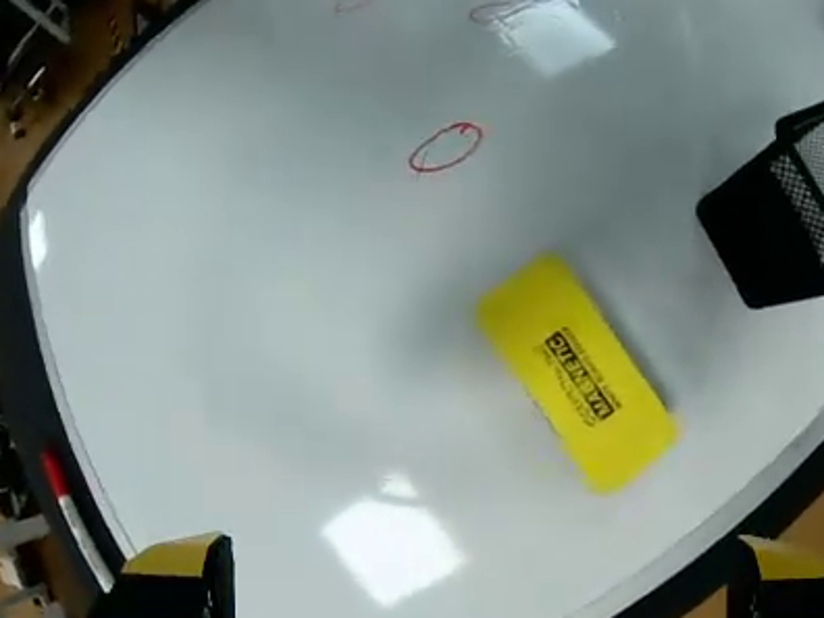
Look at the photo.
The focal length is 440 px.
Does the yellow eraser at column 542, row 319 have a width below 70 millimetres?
yes
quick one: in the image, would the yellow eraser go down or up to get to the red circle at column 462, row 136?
up
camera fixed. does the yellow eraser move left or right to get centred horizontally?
left
